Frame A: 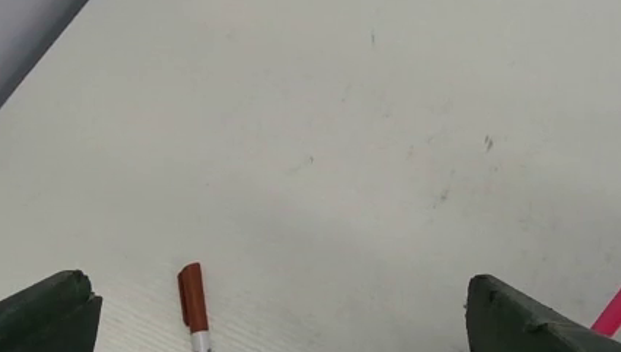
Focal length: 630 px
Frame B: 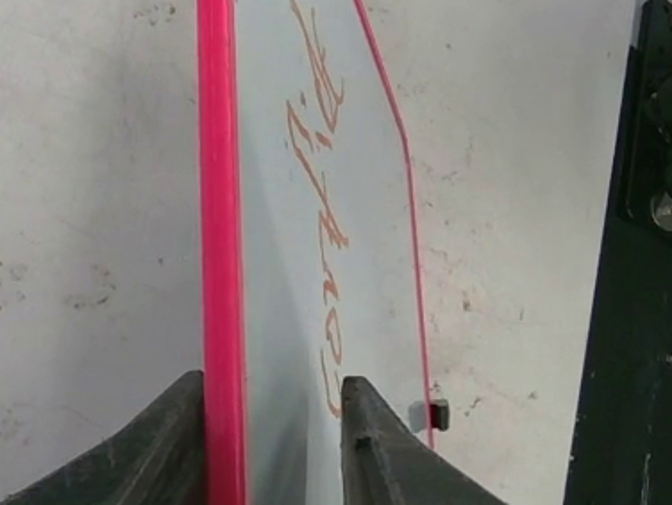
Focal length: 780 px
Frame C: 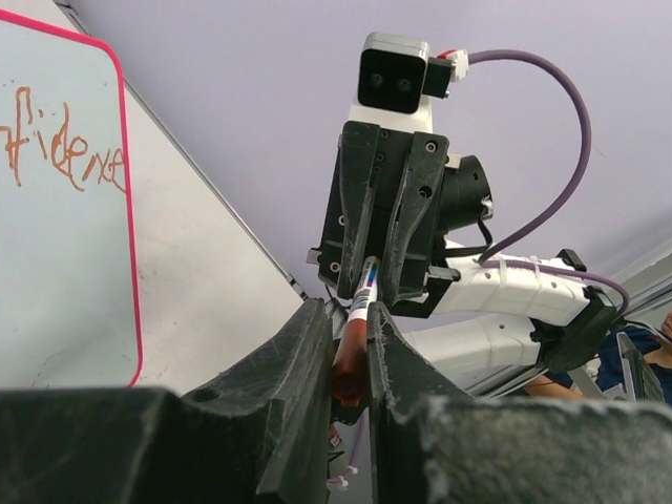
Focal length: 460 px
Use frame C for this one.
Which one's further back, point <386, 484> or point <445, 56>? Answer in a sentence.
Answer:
Of point <386, 484> and point <445, 56>, the camera is farther from point <445, 56>.
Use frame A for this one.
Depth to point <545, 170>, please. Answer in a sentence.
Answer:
Seen from the camera, point <545, 170> lies at a depth of 470 mm.
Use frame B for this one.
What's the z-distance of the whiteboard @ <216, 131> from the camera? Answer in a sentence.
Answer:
The photo places the whiteboard @ <216, 131> at a depth of 126 mm.
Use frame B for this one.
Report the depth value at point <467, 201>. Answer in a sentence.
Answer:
The depth of point <467, 201> is 481 mm.
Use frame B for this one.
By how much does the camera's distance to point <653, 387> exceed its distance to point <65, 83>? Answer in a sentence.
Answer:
The difference in camera distance, point <653, 387> minus point <65, 83>, is 149 mm.
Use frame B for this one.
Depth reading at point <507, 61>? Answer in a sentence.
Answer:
The camera's distance to point <507, 61> comes out to 528 mm.
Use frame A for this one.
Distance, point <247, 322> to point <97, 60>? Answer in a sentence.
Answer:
Going straight from point <247, 322> to point <97, 60> covers 208 mm.
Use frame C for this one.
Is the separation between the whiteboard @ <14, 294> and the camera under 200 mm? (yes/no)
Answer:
No
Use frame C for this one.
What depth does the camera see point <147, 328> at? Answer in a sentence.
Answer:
Point <147, 328> sits 506 mm from the camera.
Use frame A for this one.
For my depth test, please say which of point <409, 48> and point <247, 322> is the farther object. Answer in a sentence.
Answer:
Of point <409, 48> and point <247, 322>, the camera is farther from point <409, 48>.
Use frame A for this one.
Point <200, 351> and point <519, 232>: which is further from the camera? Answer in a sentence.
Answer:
For point <200, 351> versus point <519, 232>, the deeper object is point <519, 232>.
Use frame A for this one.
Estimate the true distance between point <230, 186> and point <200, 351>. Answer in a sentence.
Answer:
Taking depth into account, point <230, 186> and point <200, 351> are 110 mm apart.
